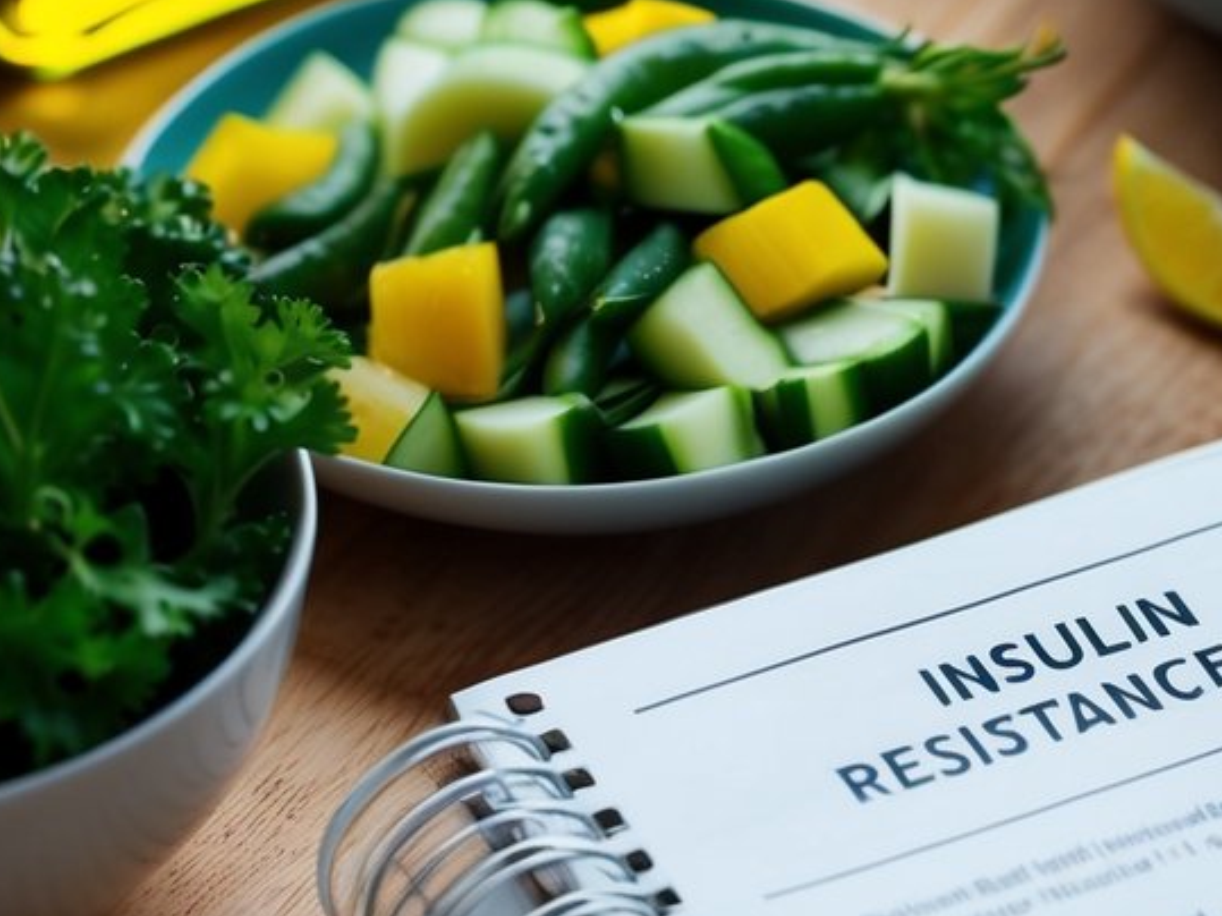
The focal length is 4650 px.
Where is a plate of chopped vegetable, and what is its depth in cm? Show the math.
Location: (620, 230)
Edges: (132, 155), (1041, 255)
Span in pixels = √((1041 − 132)² + (255 − 155)²) = 914 px
Real span ≈ 17.0 cm
Depth = focal length × real span / span in pixels = 4650 × 17.0 / 914 = 86.5 cm
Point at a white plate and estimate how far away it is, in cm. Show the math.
Location: (606, 499)
Edges: (202, 78), (871, 459)
Span in pixels = √((871 − 202)² + (459 − 78)²) = 770 px
Real span ≈ 13.9 cm
Depth = focal length × real span / span in pixels = 4650 × 13.9 / 770 = 83.9 cm
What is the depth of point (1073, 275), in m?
0.913
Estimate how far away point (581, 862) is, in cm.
76.6
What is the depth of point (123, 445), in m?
0.754
